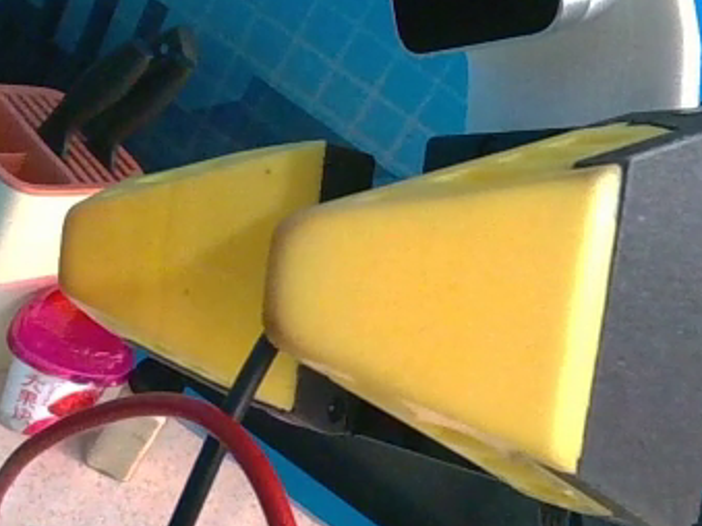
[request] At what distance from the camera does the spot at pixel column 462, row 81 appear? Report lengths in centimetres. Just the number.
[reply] 63.2
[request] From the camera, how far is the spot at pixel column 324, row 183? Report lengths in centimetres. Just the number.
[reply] 16.8
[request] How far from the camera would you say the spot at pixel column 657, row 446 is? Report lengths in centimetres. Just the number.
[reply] 9.9
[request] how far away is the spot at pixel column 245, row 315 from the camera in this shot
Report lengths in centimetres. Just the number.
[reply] 15.5
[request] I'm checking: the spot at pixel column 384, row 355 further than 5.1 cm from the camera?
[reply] yes
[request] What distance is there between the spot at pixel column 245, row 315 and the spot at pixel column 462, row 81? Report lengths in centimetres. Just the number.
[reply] 50.9
